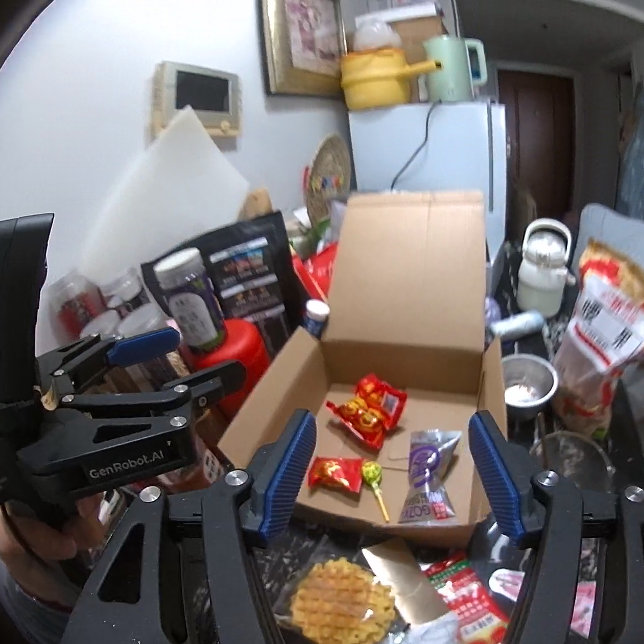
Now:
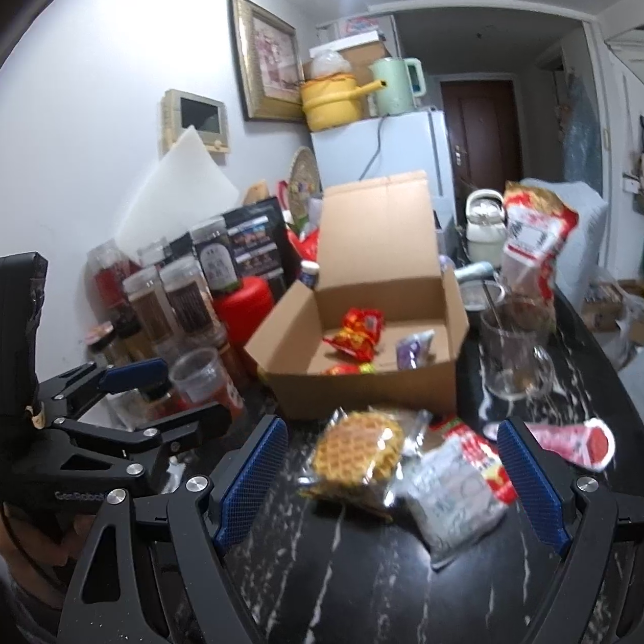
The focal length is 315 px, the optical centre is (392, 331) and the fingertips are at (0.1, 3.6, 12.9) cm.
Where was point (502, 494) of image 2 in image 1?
out of view
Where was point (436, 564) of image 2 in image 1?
out of view
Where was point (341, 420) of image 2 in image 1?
[326, 564]
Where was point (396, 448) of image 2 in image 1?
[383, 623]
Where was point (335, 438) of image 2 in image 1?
[316, 589]
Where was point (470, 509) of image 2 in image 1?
out of view
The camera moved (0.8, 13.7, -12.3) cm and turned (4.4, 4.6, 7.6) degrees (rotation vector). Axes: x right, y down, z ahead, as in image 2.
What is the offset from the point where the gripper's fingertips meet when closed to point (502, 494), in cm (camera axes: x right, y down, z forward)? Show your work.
In image 1: out of view, so can't triangulate
Depth by eye ~ 26.9 cm
Right of the camera ~ 10.9 cm
Down from the camera ~ 16.2 cm
Offset = (right, down, depth) - fingertips = (10.9, 16.2, 26.9) - (0.1, 3.6, 12.9) = (10.8, 12.6, 14.0) cm
Is that point where the fingertips would close? no
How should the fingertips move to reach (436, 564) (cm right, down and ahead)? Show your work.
In image 1: out of view, so can't triangulate
Depth by eye ~ 22.0 cm
Right of the camera ~ 3.8 cm
Down from the camera ~ 20.5 cm
Offset = (right, down, depth) - fingertips = (3.8, 20.5, 22.0) - (0.1, 3.6, 12.9) = (3.7, 16.9, 9.1) cm
Is that point where the fingertips would close? no
